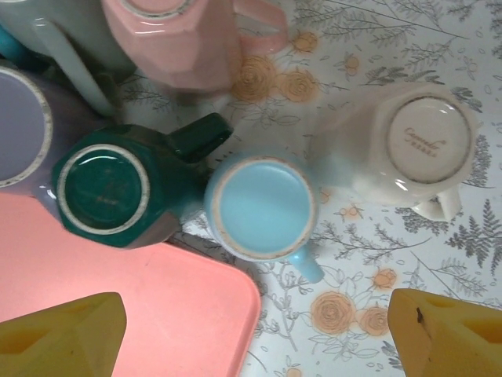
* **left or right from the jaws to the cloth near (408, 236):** Right.
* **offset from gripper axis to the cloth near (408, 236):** 13.9 cm to the right, then 8.2 cm down.
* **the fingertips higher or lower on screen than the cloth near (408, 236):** Lower.
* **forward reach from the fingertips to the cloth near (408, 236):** 15.8 cm.
